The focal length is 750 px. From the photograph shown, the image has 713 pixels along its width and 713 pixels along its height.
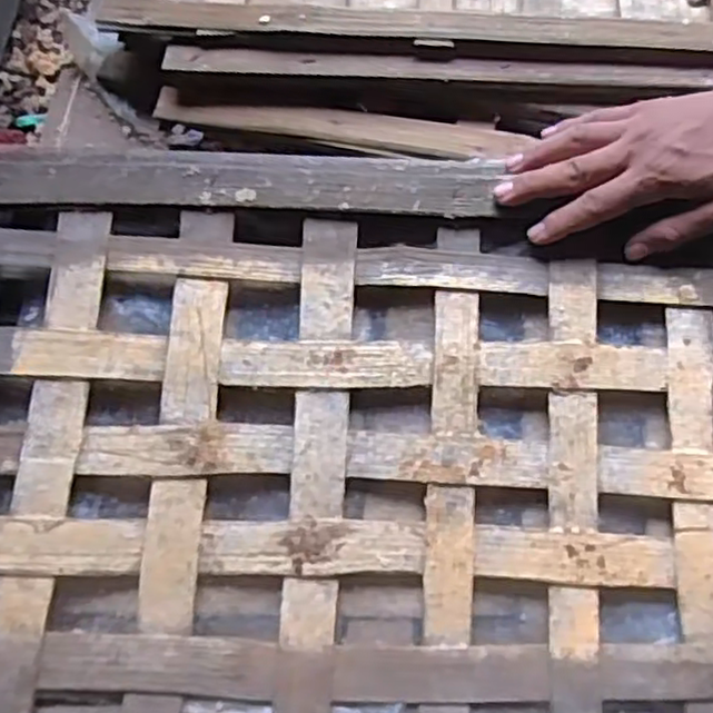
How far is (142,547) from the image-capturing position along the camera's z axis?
46.2cm

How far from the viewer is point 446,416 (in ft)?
1.483

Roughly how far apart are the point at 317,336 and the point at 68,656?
20.3 cm

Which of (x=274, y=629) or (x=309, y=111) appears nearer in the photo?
(x=274, y=629)

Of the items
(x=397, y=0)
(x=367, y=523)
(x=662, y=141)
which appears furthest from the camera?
(x=397, y=0)

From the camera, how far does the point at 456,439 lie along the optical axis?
1.466ft

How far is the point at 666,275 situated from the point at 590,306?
0.052 metres

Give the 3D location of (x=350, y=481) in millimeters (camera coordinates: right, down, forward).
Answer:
(1, 68, 459)

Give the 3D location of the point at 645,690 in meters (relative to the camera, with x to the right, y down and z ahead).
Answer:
(0.158, 0.176, 0.417)

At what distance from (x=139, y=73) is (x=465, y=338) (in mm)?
320

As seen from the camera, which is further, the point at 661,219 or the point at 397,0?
the point at 397,0

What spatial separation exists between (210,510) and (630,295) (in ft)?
0.895

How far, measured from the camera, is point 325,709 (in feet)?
1.445

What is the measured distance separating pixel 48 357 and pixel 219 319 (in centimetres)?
9.6

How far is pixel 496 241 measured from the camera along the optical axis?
45.5cm

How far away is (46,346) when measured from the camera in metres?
0.480

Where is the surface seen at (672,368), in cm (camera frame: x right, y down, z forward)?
(19.0, 0.8, 43.3)

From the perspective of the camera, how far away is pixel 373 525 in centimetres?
45.1

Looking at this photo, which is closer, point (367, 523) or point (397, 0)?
point (367, 523)

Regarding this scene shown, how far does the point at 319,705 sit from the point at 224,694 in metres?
0.050

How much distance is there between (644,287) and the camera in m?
0.441

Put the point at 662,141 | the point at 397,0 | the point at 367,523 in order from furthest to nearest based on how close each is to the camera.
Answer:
the point at 397,0 > the point at 367,523 > the point at 662,141

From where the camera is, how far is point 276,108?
0.535 meters
